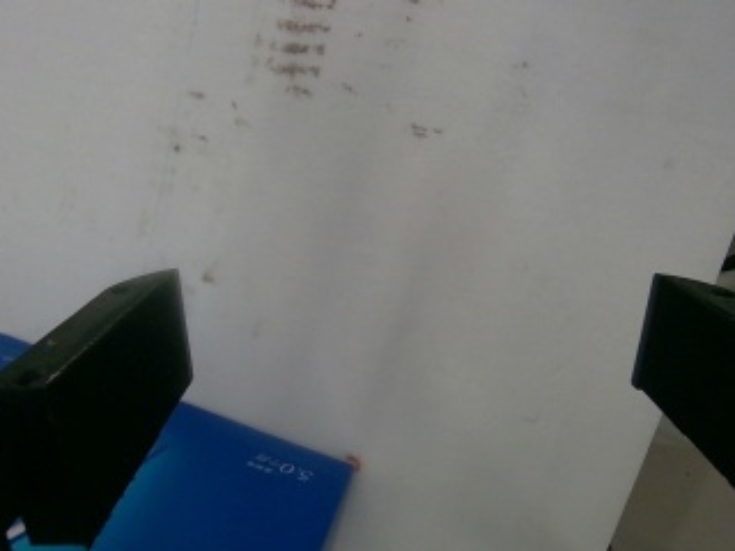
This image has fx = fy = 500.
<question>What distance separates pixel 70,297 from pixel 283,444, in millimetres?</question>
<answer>About 159 mm.</answer>
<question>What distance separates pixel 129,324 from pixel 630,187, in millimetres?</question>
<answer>About 243 mm.</answer>
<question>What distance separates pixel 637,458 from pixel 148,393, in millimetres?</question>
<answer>About 262 mm.</answer>
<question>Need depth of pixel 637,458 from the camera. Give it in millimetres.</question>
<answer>About 261 mm.</answer>
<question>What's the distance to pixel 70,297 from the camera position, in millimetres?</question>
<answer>About 300 mm.</answer>
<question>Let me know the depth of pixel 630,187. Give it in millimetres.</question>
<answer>About 247 mm.</answer>
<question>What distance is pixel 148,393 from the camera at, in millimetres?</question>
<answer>About 84 mm.</answer>
